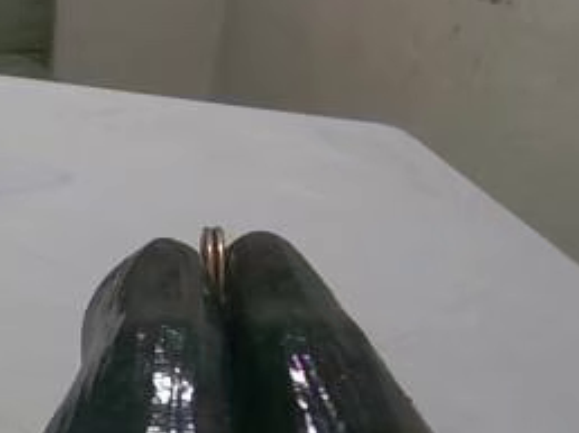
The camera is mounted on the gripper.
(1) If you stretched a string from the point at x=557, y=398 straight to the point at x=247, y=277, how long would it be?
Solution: around 35.7 cm
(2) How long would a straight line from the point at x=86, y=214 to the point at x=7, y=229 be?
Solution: around 5.4 cm
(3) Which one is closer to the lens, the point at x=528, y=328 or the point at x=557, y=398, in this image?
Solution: the point at x=557, y=398
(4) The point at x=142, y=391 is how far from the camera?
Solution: around 6.7 cm
